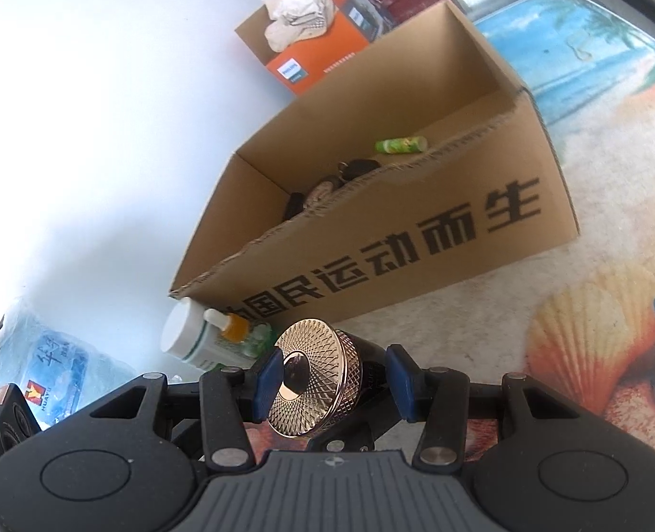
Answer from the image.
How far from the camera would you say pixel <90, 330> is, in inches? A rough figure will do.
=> about 28 inches
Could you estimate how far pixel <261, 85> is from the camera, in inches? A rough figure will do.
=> about 53 inches
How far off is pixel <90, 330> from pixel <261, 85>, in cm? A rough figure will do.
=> about 116 centimetres
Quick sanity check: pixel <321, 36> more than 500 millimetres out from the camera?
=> yes
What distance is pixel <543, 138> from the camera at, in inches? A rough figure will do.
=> about 5 inches
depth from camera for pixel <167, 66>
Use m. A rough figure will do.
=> about 1.03 metres
